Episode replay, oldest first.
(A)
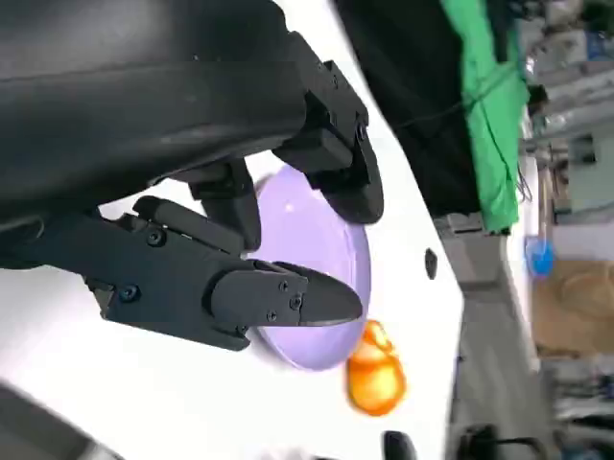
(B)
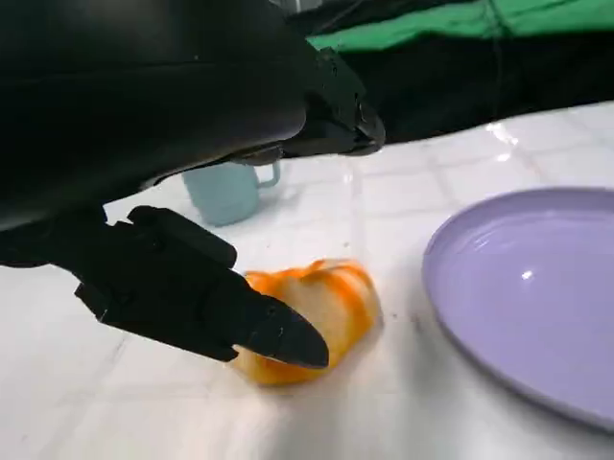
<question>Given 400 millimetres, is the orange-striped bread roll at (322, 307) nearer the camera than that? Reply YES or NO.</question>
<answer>YES</answer>
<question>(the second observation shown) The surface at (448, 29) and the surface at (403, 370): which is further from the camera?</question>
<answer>Of the pair the surface at (448, 29) and the surface at (403, 370), the one farther out is the surface at (448, 29).</answer>
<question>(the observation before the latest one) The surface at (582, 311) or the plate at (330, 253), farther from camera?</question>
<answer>When the surface at (582, 311) and the plate at (330, 253) are compared by camera distance, the farther is the surface at (582, 311).</answer>
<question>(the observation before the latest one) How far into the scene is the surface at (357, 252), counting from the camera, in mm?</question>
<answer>The photo places the surface at (357, 252) at a depth of 434 millimetres.</answer>
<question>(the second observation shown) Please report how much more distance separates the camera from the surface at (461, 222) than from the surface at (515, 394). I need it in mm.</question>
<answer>With the surface at (515, 394) set to zero depth, the surface at (461, 222) sits at 92 millimetres.</answer>
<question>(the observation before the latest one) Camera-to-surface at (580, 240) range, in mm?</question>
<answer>The surface at (580, 240) is at a depth of 4898 millimetres.</answer>
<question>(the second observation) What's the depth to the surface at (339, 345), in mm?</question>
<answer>From the lens, the surface at (339, 345) is about 217 millimetres away.</answer>
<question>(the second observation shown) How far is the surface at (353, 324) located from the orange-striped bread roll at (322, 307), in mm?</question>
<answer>Taking depth into account, the surface at (353, 324) and the orange-striped bread roll at (322, 307) are 28 millimetres apart.</answer>
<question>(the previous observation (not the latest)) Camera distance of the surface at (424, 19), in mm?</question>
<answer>The surface at (424, 19) has a depth from the camera of 671 millimetres.</answer>
